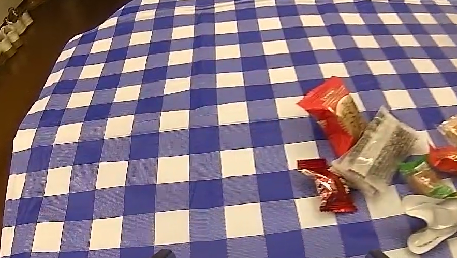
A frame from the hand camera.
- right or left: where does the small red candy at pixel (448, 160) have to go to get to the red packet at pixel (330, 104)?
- left
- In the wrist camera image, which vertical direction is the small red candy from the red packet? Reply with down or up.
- down
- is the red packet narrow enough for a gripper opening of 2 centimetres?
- no
